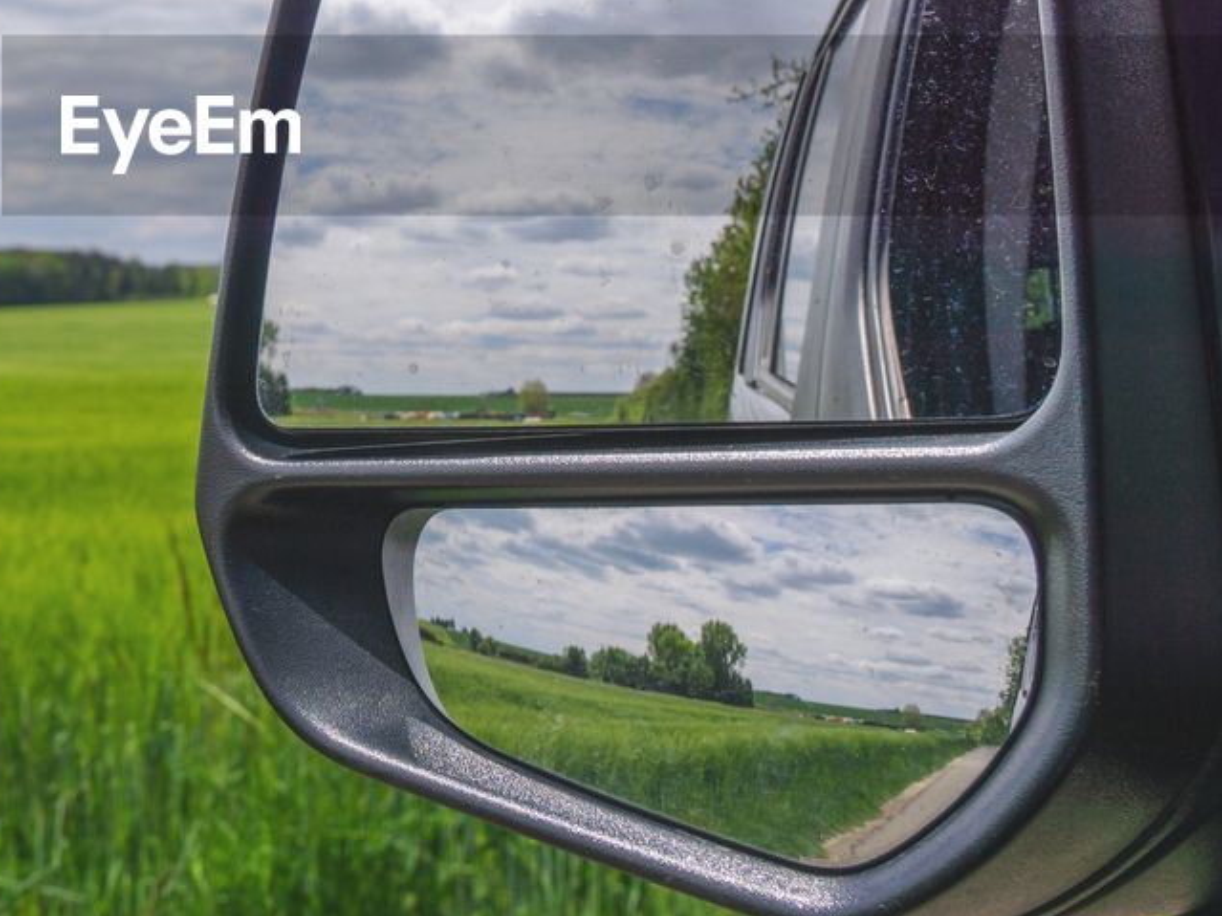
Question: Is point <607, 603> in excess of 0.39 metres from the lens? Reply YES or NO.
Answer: YES.

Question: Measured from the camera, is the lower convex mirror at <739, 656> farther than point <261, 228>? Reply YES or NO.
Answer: NO.

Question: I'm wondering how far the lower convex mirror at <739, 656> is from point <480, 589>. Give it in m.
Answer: 0.130 metres.

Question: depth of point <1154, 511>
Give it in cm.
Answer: 59.5 centimetres.

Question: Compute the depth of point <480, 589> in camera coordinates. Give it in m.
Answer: 0.823 metres.

